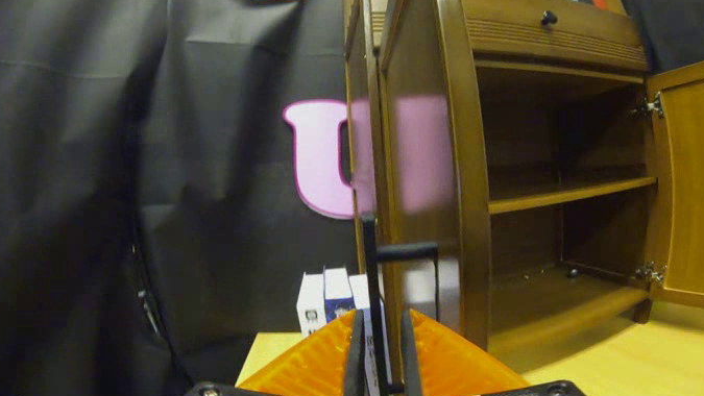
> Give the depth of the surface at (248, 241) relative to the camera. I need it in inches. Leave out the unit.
27.7
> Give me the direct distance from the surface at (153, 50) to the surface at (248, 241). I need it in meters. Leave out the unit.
0.484
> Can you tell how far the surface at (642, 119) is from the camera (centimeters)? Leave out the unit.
45.1
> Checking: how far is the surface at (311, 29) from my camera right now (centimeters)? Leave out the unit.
69.2
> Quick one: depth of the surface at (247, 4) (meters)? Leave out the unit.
0.627
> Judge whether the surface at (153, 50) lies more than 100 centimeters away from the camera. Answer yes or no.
no
